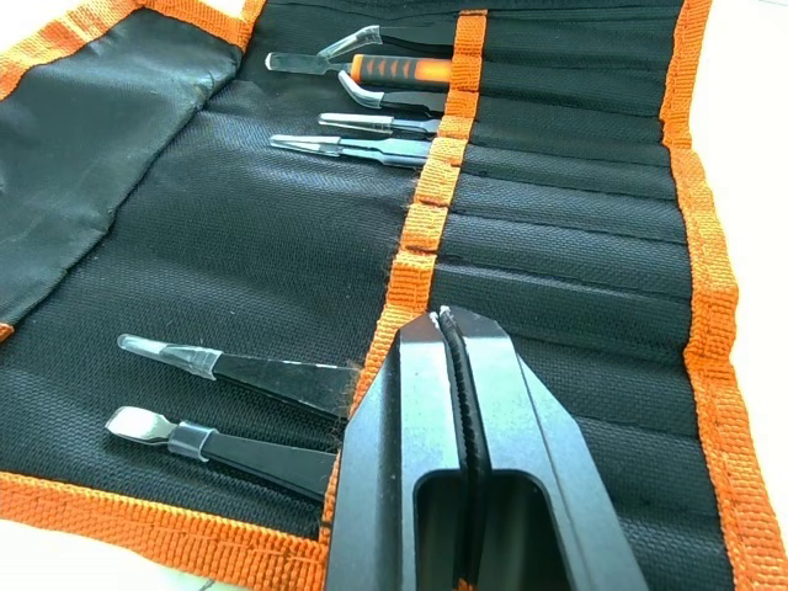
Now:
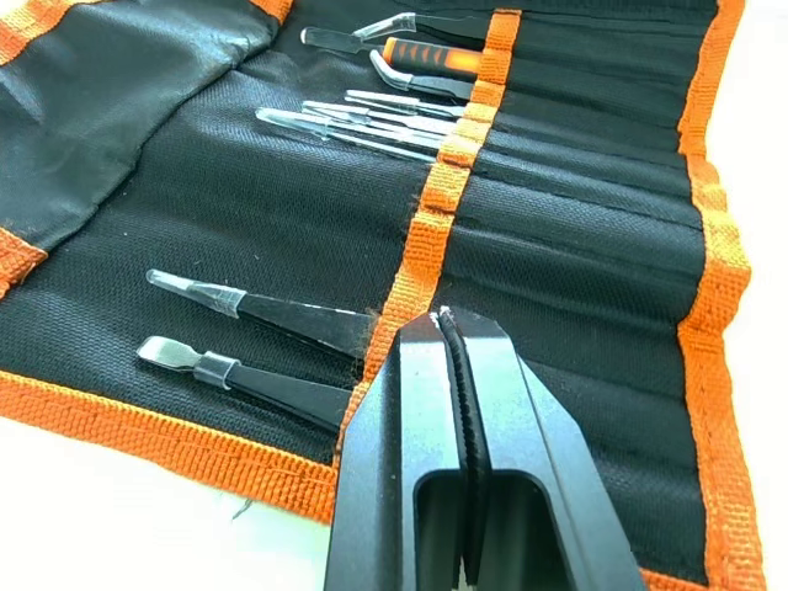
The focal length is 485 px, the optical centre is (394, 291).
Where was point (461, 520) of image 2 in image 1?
on the gripper
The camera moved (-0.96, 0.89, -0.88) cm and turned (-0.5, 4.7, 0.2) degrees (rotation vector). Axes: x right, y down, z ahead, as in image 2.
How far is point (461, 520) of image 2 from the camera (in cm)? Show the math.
In image 1: it moves with the camera, so can't triangulate
Depth by eye ≈ 5.9 cm
